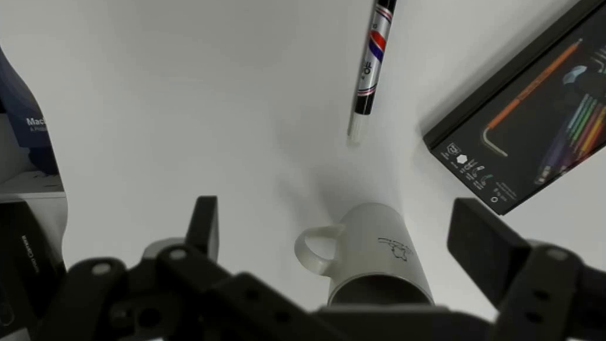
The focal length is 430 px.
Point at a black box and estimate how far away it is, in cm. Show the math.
Location: (545, 113)
Edge pixels: (524, 49), (605, 144)
Apparent span = √((605 − 524)² + (144 − 49)²) = 125 px
Physical span ≈ 9.9 cm
Depth = focal length × physical span / apparent span = 430 × 9.9 / 125 = 34.1 cm
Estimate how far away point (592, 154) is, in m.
0.352
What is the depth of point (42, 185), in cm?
78.6
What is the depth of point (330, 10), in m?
0.377
